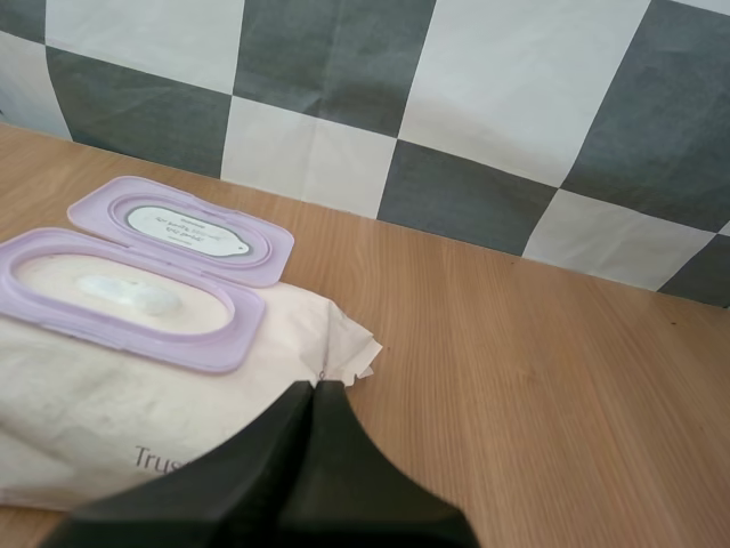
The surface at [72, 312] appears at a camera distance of 17 cm.
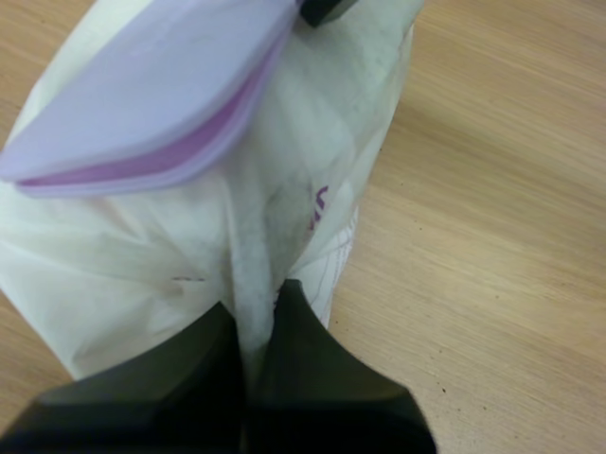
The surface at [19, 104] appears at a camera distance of 16 cm.
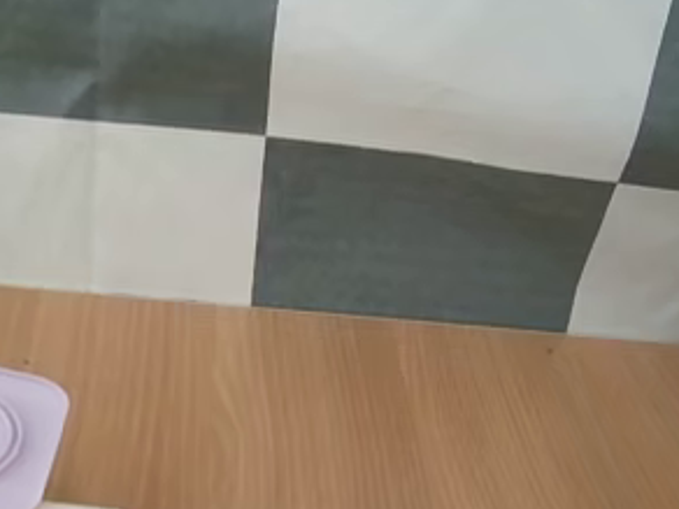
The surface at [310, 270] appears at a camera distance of 43 cm.
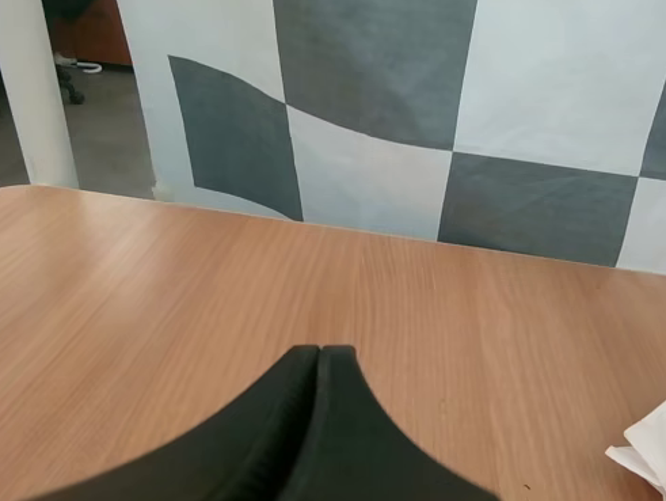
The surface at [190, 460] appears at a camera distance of 7 cm.
